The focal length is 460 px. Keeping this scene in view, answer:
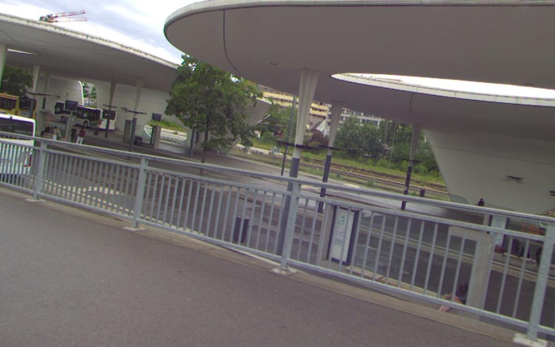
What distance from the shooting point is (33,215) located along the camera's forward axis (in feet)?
22.8

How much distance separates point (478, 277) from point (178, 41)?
1412 centimetres

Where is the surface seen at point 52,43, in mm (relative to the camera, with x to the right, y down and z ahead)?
(-12326, -6918, 26519)

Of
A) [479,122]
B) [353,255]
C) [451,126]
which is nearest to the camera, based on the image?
[353,255]

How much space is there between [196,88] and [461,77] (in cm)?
2181

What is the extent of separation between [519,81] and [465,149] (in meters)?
32.9

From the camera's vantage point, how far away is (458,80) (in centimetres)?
1360

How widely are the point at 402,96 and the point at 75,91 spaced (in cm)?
7031

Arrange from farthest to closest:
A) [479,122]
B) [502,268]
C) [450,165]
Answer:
[450,165] > [479,122] > [502,268]

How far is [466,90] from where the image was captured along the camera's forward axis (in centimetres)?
2143

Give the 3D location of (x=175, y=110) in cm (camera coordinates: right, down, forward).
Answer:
(-676, -410, 3176)

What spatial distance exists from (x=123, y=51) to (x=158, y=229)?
527 inches

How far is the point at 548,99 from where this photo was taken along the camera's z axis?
1937cm

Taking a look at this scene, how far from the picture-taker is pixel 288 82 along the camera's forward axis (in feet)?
75.6

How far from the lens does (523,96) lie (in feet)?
65.7

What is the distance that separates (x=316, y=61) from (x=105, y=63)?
1975cm

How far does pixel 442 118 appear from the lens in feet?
86.3

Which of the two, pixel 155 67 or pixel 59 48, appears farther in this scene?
pixel 155 67

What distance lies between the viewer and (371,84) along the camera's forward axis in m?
22.8

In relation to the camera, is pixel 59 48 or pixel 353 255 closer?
pixel 353 255

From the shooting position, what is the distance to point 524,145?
3803 centimetres

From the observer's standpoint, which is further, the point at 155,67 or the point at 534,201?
the point at 534,201

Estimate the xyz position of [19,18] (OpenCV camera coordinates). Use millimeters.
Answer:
(-13156, -7682, 24801)
